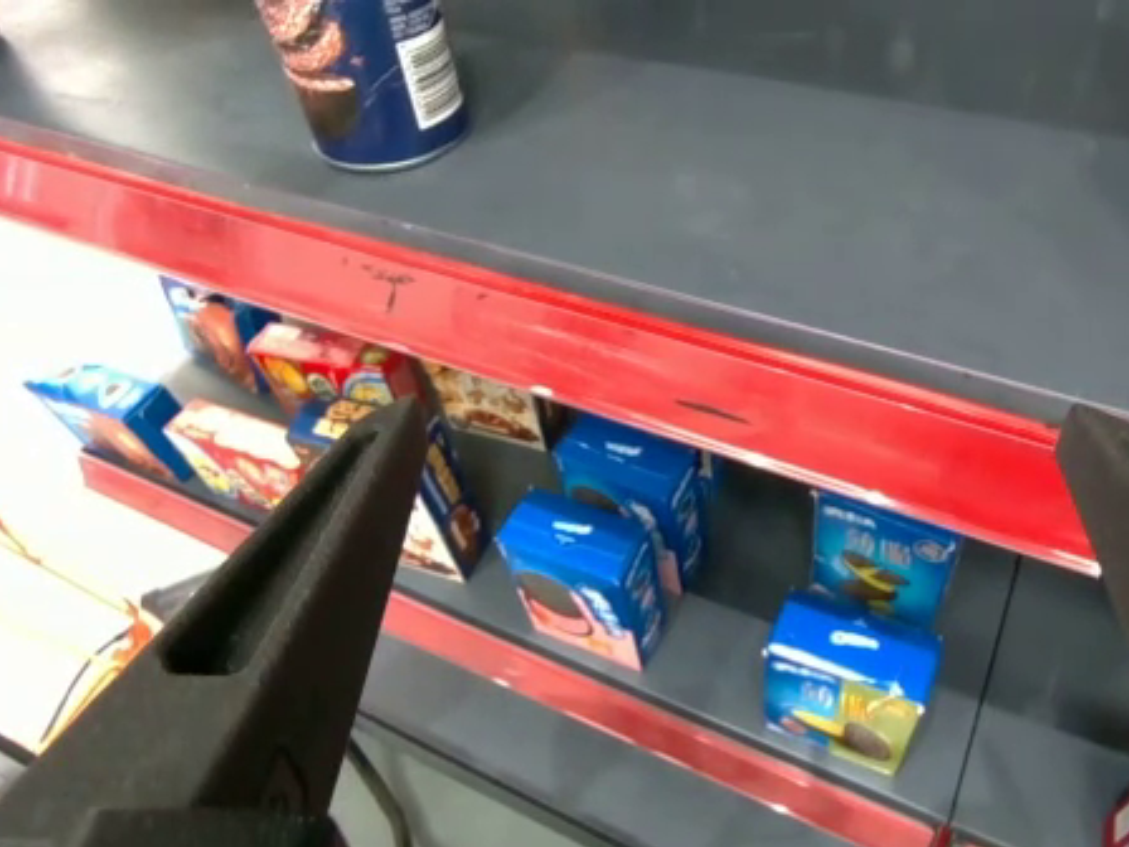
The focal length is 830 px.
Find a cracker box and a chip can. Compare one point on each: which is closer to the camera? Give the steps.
Cracker box: at (578, 550), depth ≈ 53.8 cm
Chip can: at (366, 54), depth ≈ 29.6 cm
Comparison: 29.6 < 53.8
Answer: chip can
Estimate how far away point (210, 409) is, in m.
0.71
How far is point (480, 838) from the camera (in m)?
0.91
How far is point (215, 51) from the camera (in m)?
0.40
